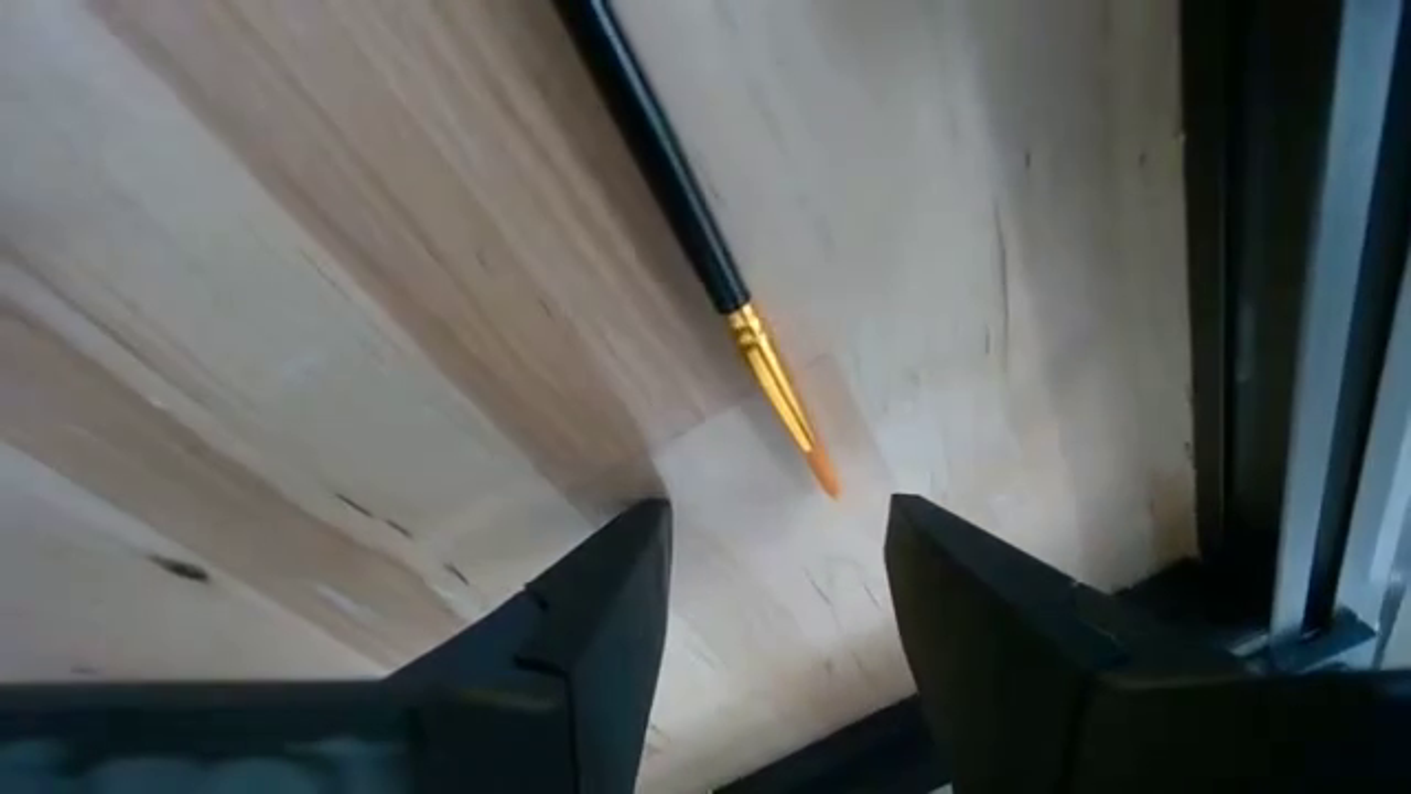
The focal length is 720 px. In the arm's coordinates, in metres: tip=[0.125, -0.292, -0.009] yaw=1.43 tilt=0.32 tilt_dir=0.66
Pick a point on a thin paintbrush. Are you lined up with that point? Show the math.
Thin paintbrush: at (662, 177)
Going straight down, the gripper lands at: (789, 517)
Offset right in the picture ~ -0.018 m
Offset up in the picture ~ 0.054 m
Picture right, in the arm's axes = (cos(yaw), sin(yaw)) = (cos(1.43), sin(1.43)) = (0.140, 0.990)
Picture up, in the arm's axes = (-sin(yaw), cos(yaw)) = (-0.990, 0.140)
Move = offset right * picture right + offset up * picture up = -0.018 * (0.140, 0.990) + 0.054 * (-0.990, 0.140) = (-0.056, -0.010) m
New position = tip + move = (0.125, -0.292) + (-0.056, -0.010) = (0.069, -0.302) m
Length of the move = sqrt((-0.056)**2 + (-0.010)**2) = 0.057 m
Lined up (within 0.02 m)? 0.057 >= 0.02, so no
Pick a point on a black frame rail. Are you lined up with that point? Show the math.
Black frame rail: at (1271, 287)
Going straight down, the gripper lands at: (789, 517)
Offset right in the picture ~ 0.063 m
Offset up in the picture ~ 0.035 m
Picture right, in the arm's axes = (cos(yaw), sin(yaw)) = (cos(1.43), sin(1.43)) = (0.140, 0.990)
Picture up, in the arm's axes = (-sin(yaw), cos(yaw)) = (-0.990, 0.140)
Move = offset right * picture right + offset up * picture up = 0.063 * (0.140, 0.990) + 0.035 * (-0.990, 0.140) = (-0.026, 0.067) m
New position = tip + move = (0.125, -0.292) + (-0.026, 0.067) = (0.099, -0.225) m
Length of the move = sqrt((-0.026)**2 + 0.067**2) = 0.072 m
Lined up (within 0.02 m)? 0.072 >= 0.02, so no
